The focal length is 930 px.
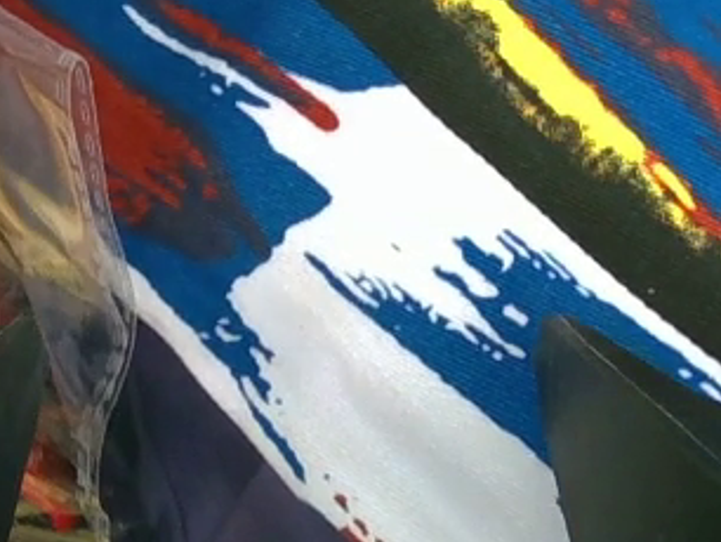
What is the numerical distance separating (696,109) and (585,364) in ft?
0.216

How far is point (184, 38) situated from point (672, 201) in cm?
9.5

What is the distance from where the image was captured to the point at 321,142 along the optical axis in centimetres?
17.6

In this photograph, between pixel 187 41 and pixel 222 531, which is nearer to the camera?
pixel 187 41

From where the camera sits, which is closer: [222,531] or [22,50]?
[22,50]

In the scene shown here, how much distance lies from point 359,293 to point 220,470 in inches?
2.06

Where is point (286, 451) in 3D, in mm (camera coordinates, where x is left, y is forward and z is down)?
(15, 182, 35)

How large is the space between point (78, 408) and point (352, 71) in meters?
0.090

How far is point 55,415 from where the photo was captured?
0.195 m

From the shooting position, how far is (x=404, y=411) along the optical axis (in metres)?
0.169

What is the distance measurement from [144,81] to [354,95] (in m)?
0.041

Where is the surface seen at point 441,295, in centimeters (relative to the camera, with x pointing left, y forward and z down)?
(-1.5, 16.9, 0.4)

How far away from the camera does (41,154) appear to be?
0.176 metres

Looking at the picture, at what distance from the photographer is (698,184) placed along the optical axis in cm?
16.8

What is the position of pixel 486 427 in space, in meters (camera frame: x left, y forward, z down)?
(-0.022, 0.164, 0.027)

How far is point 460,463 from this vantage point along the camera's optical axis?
0.164 metres

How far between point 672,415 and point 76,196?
0.396 feet

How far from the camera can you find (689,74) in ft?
0.553

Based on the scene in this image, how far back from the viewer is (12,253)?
0.608 feet

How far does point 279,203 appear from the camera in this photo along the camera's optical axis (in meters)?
0.180
